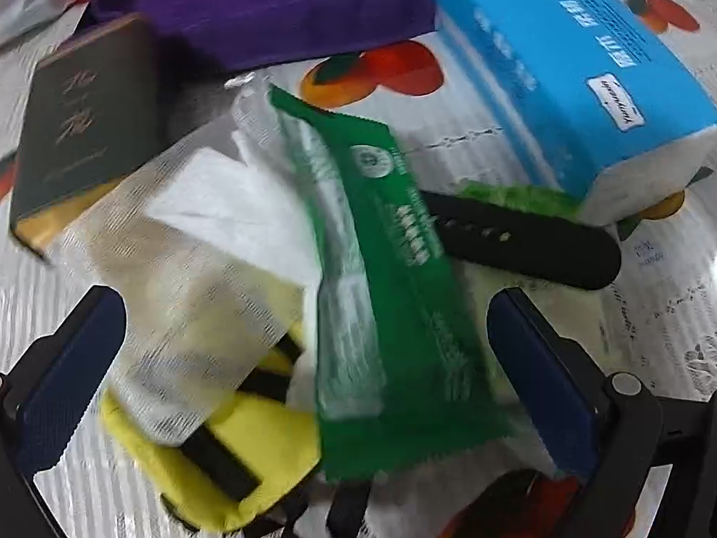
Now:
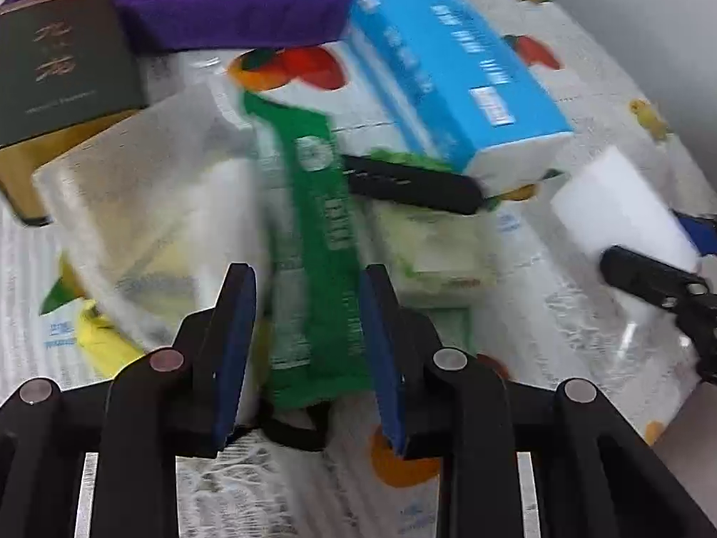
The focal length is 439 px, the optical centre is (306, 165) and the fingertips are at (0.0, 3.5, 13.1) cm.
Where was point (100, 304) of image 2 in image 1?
[112, 387]
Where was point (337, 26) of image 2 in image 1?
[428, 14]
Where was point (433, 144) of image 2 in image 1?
[546, 160]
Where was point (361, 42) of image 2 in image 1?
[453, 30]
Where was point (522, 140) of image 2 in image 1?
[657, 148]
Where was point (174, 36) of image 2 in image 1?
[234, 56]
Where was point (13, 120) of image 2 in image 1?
[33, 188]
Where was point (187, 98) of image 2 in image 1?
[203, 140]
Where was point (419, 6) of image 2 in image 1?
out of view
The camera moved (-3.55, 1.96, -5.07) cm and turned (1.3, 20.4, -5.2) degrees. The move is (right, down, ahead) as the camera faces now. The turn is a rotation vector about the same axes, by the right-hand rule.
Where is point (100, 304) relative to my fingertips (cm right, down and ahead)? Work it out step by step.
Same point in image 1: (112, 387)
Lens distortion: noticeable, but triangulation still works here
Without the rotation = (112, 387) rotated by (-1.3, -20.4, 5.2) degrees = (-156, 434)
Shift in x = -156 - 100 = -256 px
Pixels from centre = -156 - 306 = -462 px
Depth = (focal length × move right - pixels from centre × move ahead) / shift = (439 × (-3.55) - (-462) × (-5.07)) / (-256) = (-1558.45 - 2342.34) / (-256) = -3900.79 / (-256) = 15.2 cm
Right of the camera ≈ -8.1 cm
Down from the camera ≈ 5.4 cm
Offset = (right, down, depth) - fingertips = (-8.1, 5.4, 15.2) - (0.0, 3.5, 13.1) = (-8.1, 1.9, 2.1) cm
If I closed now, would that point be between the fingertips? no
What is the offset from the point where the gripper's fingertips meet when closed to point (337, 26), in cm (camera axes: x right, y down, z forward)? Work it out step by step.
Same point in image 1: (428, 14)
Lens distortion: too large to triangulate
Estimated depth ≈ 31.5 cm
Right of the camera ≈ 2.3 cm
Down from the camera ≈ -10.3 cm
Offset = (right, down, depth) - fingertips = (2.3, -10.3, 31.5) - (0.0, 3.5, 13.1) = (2.3, -13.8, 18.4) cm
If I closed now, would that point be between the fingertips? no
